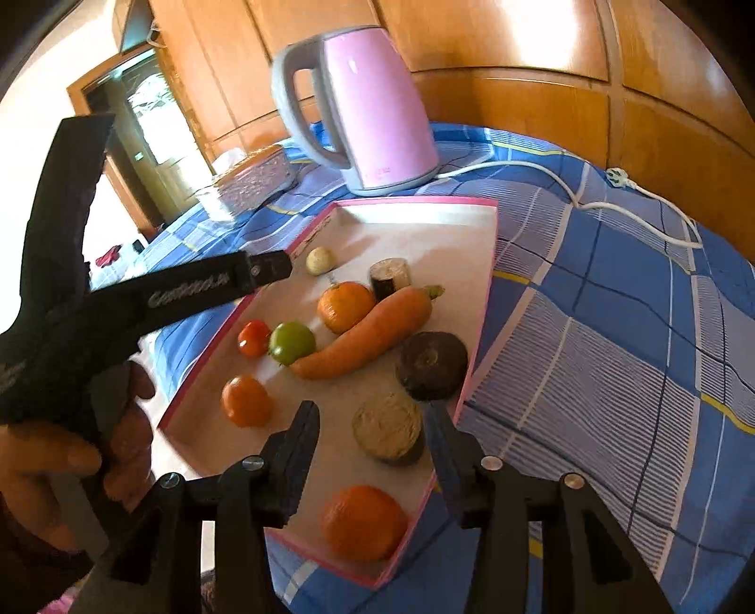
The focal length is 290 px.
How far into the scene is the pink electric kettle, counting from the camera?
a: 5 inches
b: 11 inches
b: 11 inches
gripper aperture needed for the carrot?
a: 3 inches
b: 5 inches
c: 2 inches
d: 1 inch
d: 1 inch
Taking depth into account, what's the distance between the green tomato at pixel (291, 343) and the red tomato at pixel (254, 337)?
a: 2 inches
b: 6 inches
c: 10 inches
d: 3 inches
a: 2 inches
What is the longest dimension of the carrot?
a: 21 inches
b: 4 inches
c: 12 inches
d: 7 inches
b: 4 inches
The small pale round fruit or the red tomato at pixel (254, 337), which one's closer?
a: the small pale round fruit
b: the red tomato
b: the red tomato
